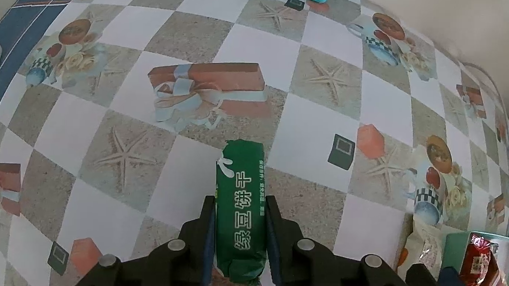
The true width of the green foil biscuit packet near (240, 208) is 2.3 centimeters.
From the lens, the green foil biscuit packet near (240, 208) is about 10.5 centimeters away.
